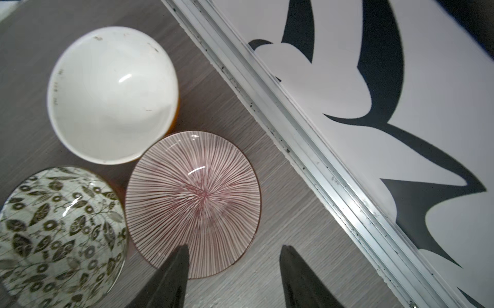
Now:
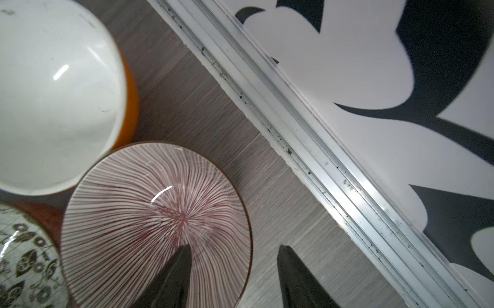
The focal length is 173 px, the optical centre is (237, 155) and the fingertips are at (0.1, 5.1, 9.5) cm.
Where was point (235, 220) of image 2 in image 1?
[248, 195]
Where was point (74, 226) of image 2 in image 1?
[133, 187]
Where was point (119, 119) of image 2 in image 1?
[172, 113]
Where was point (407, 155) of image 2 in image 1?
[375, 154]
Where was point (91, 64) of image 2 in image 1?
[144, 75]
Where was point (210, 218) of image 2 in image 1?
[226, 195]
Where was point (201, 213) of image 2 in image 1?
[219, 191]
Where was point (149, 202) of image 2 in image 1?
[180, 180]
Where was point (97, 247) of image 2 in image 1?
[145, 207]
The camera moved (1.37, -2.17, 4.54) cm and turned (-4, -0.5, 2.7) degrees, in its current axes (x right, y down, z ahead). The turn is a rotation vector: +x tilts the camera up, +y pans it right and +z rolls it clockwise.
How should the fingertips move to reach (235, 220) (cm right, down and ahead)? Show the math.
In image 1: (248, 195)
Lens distortion: small
Without the rotation = (248, 195) rotated by (4, 0.5, -2.7) degrees = (251, 182)
Parallax in y = 182 − 220 = -38 px
Pixels from centre = 182 − 155 = 27 px
Depth = (focal length × move down − pixels from centre × move ahead) / parallax = (173 × (-2.17) − 27 × 4.54) / (-38) = (-375.41 − 122.58) / (-38) = -497.99 / (-38) = 13.1 cm
Right of the camera ≈ -0.2 cm
Down from the camera ≈ 4.6 cm
From the fingertips = (right, down, depth) − fingertips = (-0.2, 4.6, 13.1) − (0.1, 5.1, 9.5) = (-0.3, -0.5, 3.6) cm
Would the fingertips close on that exact spot? no
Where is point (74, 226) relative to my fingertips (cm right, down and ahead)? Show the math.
In image 1: (133, 187)
Lens distortion: small
Without the rotation = (133, 187) rotated by (4, 0.5, -2.7) degrees = (138, 179)
Parallax in x = 138 − 74 = 64 px
Pixels from centre = 138 − 237 = -99 px
Depth = (focal length × move right − pixels from centre × move ahead) / parallax = (173 × 1.37 − (-99) × 4.54) / 64 = (237.01 − (-449.46)) / 64 = 686.47 / 64 = 10.7 cm
Right of the camera ≈ -10.1 cm
Down from the camera ≈ 4.1 cm
From the fingertips = (right, down, depth) − fingertips = (-10.1, 4.1, 10.7) − (0.1, 5.1, 9.5) = (-10.2, -1.0, 1.2) cm
Would the fingertips close on that exact spot? no
